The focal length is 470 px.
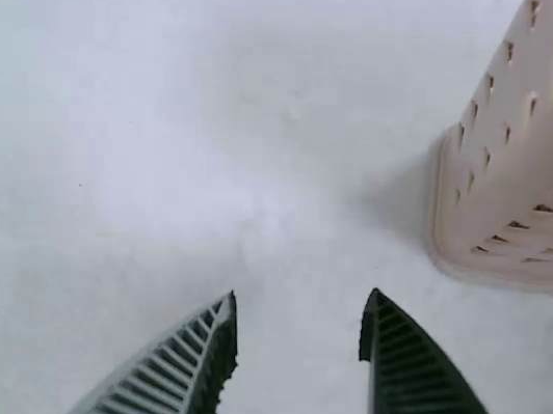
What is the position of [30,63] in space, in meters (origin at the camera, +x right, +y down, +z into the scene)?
(-0.127, -0.074, 0.243)

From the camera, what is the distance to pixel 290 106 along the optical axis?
218mm

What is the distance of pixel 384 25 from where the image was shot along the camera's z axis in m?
0.226

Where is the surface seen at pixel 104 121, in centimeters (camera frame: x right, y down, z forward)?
(-8.3, -4.1, 22.7)

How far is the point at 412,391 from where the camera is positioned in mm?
90

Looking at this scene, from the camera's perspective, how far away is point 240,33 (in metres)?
0.234

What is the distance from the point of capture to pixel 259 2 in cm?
23.8

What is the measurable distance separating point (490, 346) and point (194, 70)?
17.7 cm

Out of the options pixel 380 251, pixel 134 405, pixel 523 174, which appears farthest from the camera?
pixel 380 251

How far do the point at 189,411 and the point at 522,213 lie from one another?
0.327 feet

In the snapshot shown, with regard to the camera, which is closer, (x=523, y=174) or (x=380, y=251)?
(x=523, y=174)

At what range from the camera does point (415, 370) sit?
96mm

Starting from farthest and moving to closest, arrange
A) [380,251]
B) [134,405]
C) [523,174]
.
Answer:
1. [380,251]
2. [523,174]
3. [134,405]

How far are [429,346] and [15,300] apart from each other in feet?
0.596

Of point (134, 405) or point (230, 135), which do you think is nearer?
point (134, 405)

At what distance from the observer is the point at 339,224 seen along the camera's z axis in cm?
19.9

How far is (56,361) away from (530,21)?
20.6 cm

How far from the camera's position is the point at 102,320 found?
198mm

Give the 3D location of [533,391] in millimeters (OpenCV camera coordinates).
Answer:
(94, 68, 172)

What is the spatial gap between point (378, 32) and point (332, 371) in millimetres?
154

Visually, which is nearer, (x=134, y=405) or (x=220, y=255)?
(x=134, y=405)

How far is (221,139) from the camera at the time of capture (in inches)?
8.56

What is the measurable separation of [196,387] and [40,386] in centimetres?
13.5
